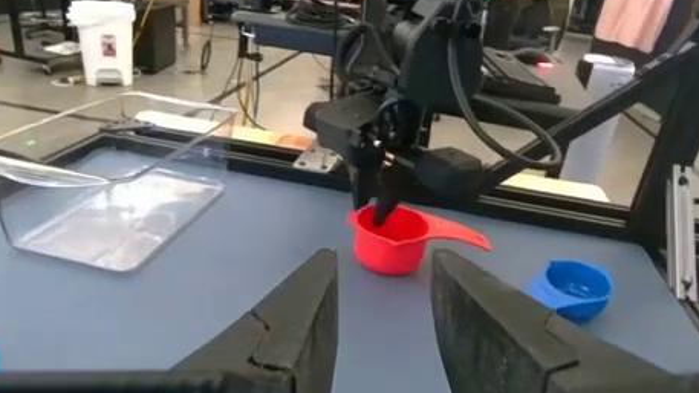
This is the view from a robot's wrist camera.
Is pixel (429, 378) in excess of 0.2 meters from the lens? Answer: Yes.
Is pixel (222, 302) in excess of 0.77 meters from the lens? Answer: No.
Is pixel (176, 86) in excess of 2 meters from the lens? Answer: Yes.
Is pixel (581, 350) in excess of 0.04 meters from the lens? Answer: Yes.
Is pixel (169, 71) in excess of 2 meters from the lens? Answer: Yes.
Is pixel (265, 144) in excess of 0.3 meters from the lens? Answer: Yes.
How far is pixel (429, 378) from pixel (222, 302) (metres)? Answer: Around 0.180 meters.
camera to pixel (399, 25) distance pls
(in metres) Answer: Somewhere near 0.371 meters.
